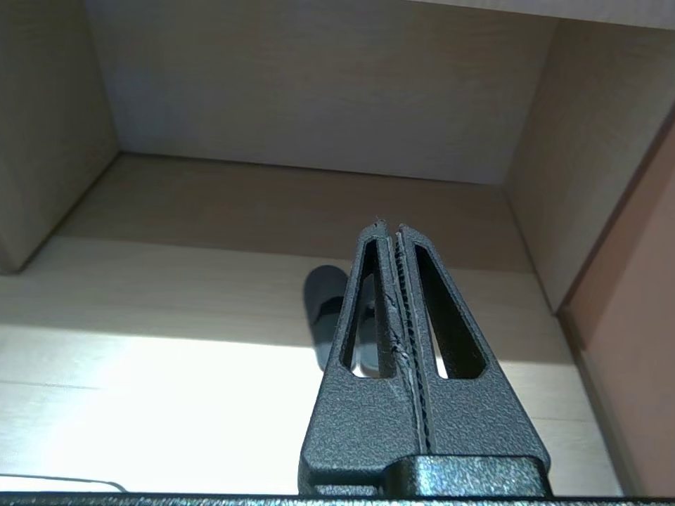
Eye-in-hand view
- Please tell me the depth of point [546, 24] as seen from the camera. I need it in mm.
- 1071mm.
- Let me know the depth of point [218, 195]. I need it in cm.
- 123.8cm.
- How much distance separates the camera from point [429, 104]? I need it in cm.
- 121.5cm.
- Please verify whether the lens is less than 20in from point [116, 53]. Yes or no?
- No.
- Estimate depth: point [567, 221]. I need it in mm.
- 950mm.
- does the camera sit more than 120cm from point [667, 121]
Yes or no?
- No.
